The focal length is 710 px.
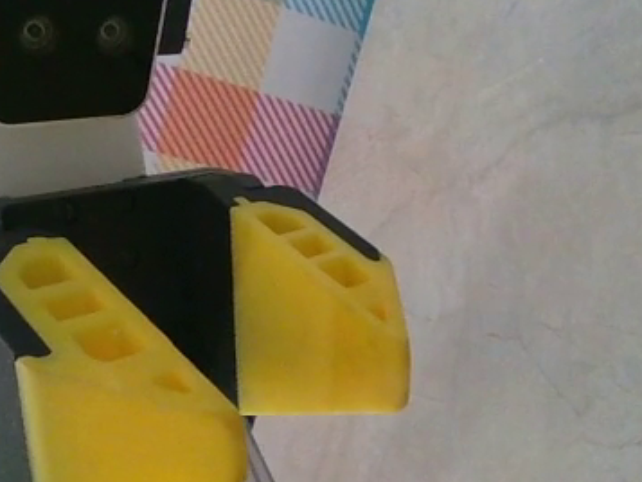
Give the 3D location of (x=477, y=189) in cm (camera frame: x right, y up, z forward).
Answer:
(9.6, 3.1, 44.6)

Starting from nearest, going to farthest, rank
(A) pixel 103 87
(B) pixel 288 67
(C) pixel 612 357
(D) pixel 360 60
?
1. (A) pixel 103 87
2. (C) pixel 612 357
3. (D) pixel 360 60
4. (B) pixel 288 67

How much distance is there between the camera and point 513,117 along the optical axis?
0.430m

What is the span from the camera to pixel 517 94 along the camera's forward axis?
43.1 centimetres

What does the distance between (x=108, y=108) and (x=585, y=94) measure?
0.281 meters

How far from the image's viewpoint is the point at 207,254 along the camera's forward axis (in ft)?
0.614

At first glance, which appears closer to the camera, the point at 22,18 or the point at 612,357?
the point at 22,18

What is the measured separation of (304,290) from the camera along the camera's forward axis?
16.1 centimetres

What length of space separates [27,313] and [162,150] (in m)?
0.615

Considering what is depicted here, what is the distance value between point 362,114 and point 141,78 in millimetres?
499

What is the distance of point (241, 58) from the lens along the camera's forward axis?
0.725 meters

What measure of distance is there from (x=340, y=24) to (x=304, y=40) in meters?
0.042

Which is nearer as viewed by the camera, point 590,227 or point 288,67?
point 590,227

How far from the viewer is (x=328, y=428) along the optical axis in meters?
0.568

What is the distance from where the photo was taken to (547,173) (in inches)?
15.27

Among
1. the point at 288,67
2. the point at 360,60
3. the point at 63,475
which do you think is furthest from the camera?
the point at 288,67

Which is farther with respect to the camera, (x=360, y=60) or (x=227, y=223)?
(x=360, y=60)

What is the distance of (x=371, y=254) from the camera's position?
17.3 centimetres

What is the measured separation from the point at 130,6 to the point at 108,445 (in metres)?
0.096

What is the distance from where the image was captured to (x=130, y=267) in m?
0.182

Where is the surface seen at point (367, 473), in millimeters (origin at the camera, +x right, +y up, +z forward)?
(32, -163, 490)

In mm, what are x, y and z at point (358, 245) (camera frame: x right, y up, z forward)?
(9, -1, 175)
